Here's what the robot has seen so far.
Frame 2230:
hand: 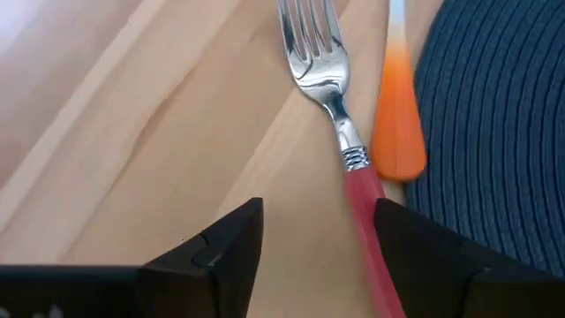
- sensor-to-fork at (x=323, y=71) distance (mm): 138
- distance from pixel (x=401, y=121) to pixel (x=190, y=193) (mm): 103
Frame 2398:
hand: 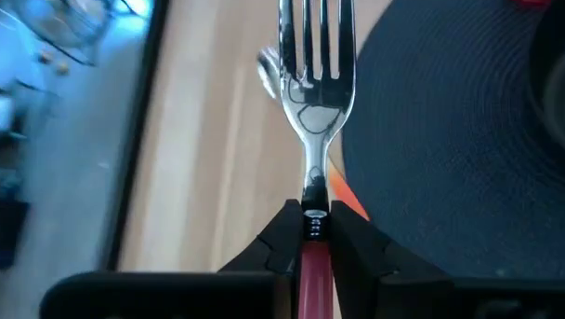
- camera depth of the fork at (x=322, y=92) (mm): 107
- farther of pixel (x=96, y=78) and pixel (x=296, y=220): pixel (x=96, y=78)
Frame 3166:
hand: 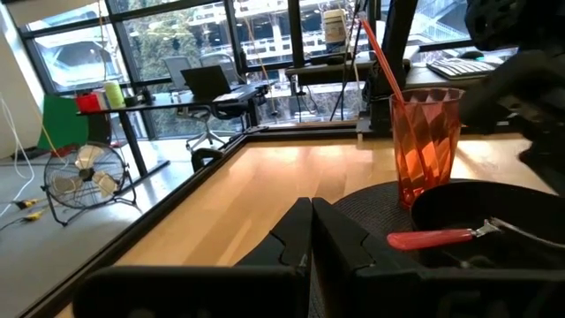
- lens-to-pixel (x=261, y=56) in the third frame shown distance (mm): 3303
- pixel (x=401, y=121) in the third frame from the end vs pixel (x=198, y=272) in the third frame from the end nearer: pixel (x=198, y=272) in the third frame from the end
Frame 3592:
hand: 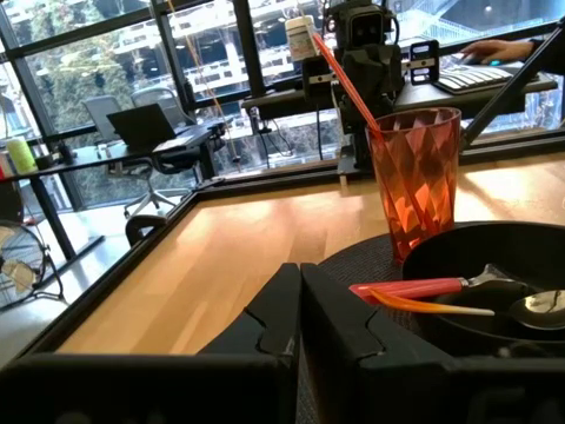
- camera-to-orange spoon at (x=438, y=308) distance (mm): 279
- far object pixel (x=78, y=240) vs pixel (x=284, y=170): pixel (x=78, y=240)
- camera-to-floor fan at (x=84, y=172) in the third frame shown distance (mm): 2312
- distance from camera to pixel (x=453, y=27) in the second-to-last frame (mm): 2837
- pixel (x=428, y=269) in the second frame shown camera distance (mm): 60
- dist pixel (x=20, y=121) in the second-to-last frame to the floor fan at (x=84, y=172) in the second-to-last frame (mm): 2356
